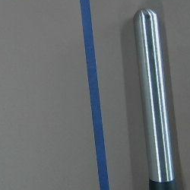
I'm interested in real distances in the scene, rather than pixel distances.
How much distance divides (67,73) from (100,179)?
0.116 m

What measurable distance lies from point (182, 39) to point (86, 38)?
0.322 ft

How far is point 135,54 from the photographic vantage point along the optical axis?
0.375 meters

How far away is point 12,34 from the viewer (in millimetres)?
355

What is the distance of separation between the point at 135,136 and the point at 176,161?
0.049 metres

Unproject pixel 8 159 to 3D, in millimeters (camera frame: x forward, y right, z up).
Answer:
(367, -90, -68)

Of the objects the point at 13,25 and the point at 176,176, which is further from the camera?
the point at 176,176

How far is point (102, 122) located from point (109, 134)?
1.4 centimetres

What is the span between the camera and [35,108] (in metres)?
0.366

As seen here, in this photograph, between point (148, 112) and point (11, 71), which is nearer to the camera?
point (11, 71)

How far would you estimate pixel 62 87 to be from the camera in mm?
368

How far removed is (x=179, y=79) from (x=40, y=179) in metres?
0.178

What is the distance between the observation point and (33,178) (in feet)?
1.225

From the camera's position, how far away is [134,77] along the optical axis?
377 mm

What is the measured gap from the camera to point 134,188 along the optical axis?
389 mm

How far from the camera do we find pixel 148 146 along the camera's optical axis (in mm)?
386

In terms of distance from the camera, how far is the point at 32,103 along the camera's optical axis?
14.38 inches

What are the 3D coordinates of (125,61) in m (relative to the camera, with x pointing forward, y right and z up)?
(0.374, 0.032, 0.035)

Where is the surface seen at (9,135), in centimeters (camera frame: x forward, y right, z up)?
(36.5, -8.9, -4.3)

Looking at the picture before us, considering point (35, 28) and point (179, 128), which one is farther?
point (179, 128)
